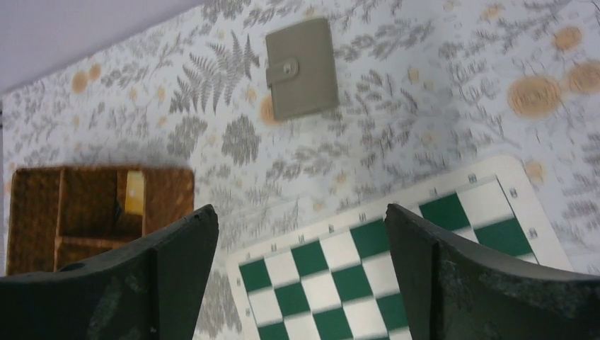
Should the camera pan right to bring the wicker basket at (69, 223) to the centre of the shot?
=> no
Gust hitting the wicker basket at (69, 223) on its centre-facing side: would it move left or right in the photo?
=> left
